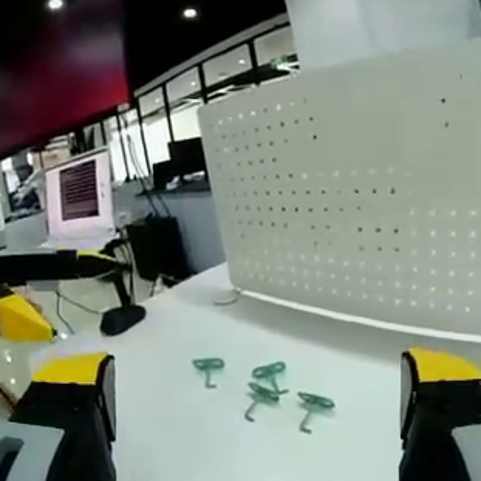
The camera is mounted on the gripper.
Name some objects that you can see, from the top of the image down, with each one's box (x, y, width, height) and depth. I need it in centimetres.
- black computer monitor: [169, 138, 37, 38], 299.1 cm
- laptop: [43, 150, 73, 101], 84.8 cm
- black computer monitor: [153, 161, 23, 29], 296.3 cm
- green hook: [252, 362, 37, 32], 37.8 cm
- green hook: [244, 382, 36, 40], 34.8 cm
- green hook: [298, 393, 38, 42], 31.5 cm

